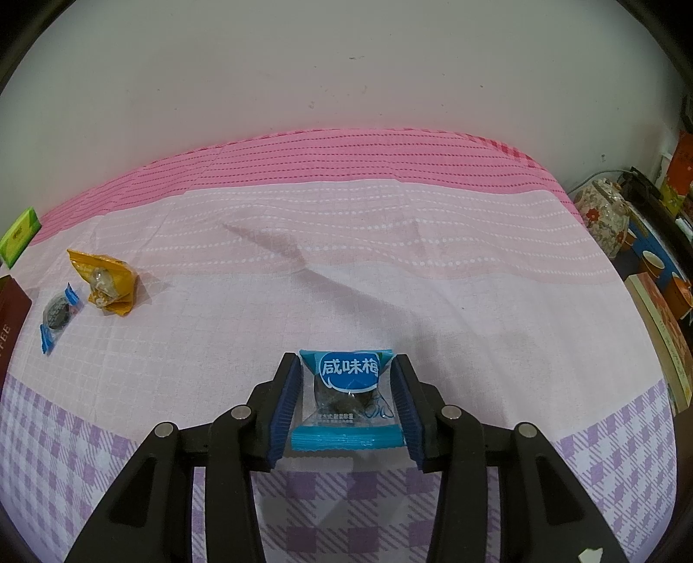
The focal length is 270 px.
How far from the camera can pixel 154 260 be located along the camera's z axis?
0.575 feet

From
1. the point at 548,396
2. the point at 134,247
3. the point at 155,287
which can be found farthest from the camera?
the point at 134,247

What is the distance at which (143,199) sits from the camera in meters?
0.25

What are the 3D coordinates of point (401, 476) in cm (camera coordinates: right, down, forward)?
(2.4, 7.6, 9.2)

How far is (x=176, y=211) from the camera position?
0.729 feet

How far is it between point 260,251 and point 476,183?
0.798 feet

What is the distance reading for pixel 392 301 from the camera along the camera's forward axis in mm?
150

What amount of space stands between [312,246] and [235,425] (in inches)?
5.35

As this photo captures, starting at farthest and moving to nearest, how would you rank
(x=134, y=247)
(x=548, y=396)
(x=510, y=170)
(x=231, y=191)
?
1. (x=510, y=170)
2. (x=231, y=191)
3. (x=134, y=247)
4. (x=548, y=396)

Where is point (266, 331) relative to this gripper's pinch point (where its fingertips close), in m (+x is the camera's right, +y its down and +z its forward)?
(-0.042, -0.017, 0.008)

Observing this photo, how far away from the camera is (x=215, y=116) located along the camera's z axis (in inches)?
11.96

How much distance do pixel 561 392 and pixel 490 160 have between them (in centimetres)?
30.9

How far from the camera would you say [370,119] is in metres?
0.33

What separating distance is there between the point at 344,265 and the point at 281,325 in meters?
0.06

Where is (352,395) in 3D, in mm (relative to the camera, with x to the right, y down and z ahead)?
(3, 36, 91)

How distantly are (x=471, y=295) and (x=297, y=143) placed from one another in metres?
0.29

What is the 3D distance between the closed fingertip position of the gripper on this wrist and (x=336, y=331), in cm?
2.1

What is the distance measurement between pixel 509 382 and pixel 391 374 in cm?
6.8

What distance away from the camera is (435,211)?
0.21 meters

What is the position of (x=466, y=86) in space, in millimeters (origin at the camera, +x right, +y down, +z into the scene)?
(186, -314, 280)

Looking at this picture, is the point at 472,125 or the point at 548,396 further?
the point at 472,125

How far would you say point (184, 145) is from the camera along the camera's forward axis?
0.33 metres

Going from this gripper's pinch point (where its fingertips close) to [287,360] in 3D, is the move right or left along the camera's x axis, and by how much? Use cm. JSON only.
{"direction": "left", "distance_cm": 2.4}

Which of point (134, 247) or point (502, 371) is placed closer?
point (502, 371)

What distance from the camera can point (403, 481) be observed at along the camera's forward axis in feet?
0.29

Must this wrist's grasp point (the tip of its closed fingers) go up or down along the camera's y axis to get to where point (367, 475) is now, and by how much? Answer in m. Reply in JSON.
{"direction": "down", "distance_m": 0.038}

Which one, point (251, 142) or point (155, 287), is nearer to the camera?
point (155, 287)
